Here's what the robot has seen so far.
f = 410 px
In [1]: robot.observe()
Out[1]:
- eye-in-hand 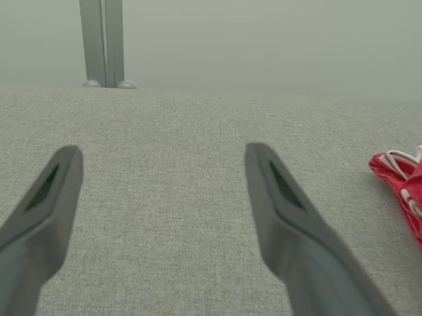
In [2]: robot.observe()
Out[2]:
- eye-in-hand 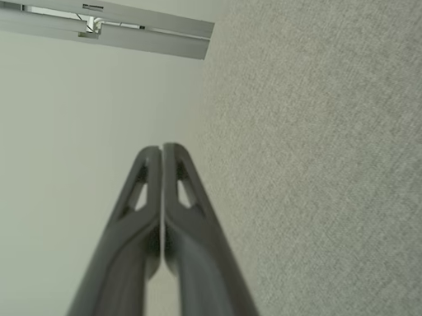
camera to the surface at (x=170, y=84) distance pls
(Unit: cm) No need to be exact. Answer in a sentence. The image puts the surface at (x=170, y=84) at a depth of 79 centimeters.
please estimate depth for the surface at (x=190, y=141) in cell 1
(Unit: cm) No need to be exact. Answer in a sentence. The surface at (x=190, y=141) in cell 1 is at a depth of 37 centimeters.
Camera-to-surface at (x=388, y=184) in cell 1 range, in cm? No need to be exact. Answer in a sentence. The surface at (x=388, y=184) in cell 1 is at a depth of 35 centimeters.
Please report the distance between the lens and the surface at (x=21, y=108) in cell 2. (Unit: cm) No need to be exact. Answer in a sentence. In camera coordinates, the surface at (x=21, y=108) in cell 2 has a depth of 75 centimeters.
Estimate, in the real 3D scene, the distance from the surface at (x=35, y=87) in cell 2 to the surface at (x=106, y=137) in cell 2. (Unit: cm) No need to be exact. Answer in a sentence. The distance separating the surface at (x=35, y=87) in cell 2 and the surface at (x=106, y=137) in cell 2 is roughly 18 centimeters.
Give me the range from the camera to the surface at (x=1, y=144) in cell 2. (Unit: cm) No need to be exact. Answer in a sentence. From the look of it, the surface at (x=1, y=144) in cell 2 is 79 centimeters from the camera.
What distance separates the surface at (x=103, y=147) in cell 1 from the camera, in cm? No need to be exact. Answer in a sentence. The image puts the surface at (x=103, y=147) in cell 1 at a depth of 35 centimeters.
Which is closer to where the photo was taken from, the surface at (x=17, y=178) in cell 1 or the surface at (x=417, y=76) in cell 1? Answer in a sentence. When the surface at (x=17, y=178) in cell 1 and the surface at (x=417, y=76) in cell 1 are compared by distance to the camera, the closer is the surface at (x=17, y=178) in cell 1.
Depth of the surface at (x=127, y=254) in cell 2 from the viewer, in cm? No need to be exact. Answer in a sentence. Relative to the camera, the surface at (x=127, y=254) in cell 2 sits at a depth of 7 centimeters.
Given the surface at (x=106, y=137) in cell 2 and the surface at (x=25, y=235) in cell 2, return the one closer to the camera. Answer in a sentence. Looking at the surface at (x=106, y=137) in cell 2 and the surface at (x=25, y=235) in cell 2, the camera sits closer to the surface at (x=106, y=137) in cell 2.
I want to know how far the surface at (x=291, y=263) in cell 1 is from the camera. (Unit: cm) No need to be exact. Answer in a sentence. The camera depth at the surface at (x=291, y=263) in cell 1 is 9 centimeters.
